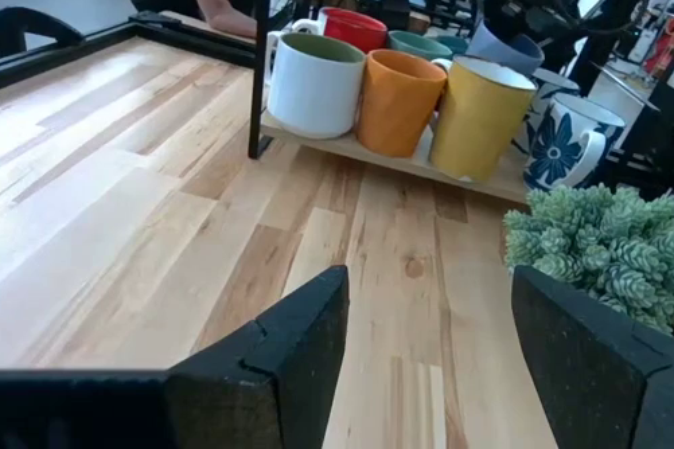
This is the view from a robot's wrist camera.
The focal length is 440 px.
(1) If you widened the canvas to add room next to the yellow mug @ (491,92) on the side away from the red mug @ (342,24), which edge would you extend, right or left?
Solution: Right
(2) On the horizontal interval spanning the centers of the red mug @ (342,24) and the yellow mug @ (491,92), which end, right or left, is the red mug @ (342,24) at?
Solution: Left
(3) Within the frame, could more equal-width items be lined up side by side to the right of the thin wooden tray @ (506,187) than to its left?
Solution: No
